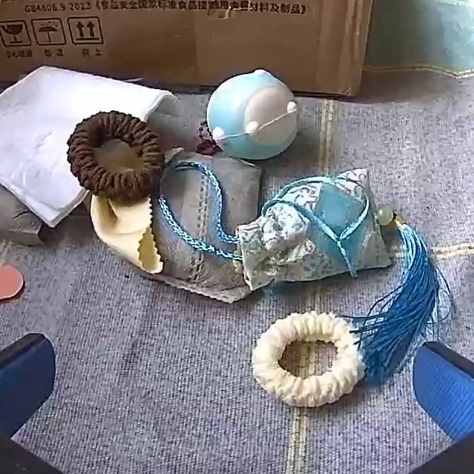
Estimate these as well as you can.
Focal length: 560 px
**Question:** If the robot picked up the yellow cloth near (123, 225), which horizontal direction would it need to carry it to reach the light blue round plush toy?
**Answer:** right

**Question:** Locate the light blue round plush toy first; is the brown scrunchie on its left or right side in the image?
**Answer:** left

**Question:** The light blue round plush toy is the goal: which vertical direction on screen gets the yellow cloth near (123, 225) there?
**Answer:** up

